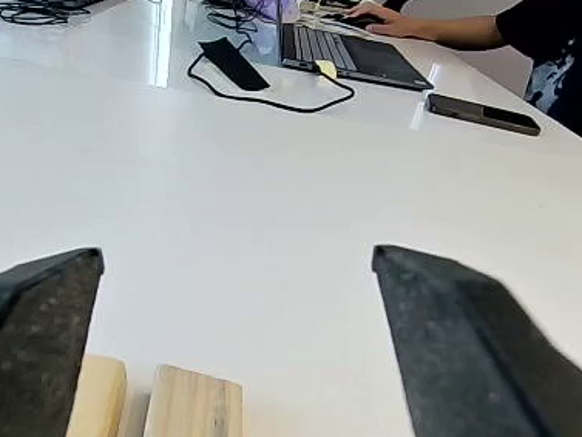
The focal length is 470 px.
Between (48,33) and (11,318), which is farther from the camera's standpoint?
(48,33)

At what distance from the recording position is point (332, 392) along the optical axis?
21.3 centimetres

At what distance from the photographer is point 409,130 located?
557 millimetres

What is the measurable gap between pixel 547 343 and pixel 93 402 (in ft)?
0.467

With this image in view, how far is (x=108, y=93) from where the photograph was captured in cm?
46.1

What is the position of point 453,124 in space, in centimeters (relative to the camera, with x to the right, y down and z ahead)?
(20.4, -11.9, 61.4)

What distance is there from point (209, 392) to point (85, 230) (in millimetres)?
150

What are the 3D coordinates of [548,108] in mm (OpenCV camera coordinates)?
(497, -212, 957)

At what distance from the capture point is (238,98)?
20.80 inches

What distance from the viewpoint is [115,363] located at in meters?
0.168

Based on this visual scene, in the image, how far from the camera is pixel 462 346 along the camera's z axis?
67 mm

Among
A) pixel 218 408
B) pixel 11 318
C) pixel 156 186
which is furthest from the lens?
pixel 156 186

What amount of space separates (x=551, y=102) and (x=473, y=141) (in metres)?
0.494

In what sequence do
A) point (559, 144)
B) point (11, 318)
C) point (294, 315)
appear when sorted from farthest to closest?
point (559, 144), point (294, 315), point (11, 318)

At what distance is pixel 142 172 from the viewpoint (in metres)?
0.345

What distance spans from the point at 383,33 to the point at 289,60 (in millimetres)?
520

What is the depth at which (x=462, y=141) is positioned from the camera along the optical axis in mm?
563

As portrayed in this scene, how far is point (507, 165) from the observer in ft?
1.713

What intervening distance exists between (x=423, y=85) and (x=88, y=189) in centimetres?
59.1

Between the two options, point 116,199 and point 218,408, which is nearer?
point 218,408

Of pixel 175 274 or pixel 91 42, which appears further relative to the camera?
pixel 91 42

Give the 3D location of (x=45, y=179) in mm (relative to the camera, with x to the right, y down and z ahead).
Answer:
(-166, -26, 307)

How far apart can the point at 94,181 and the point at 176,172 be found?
6.2cm
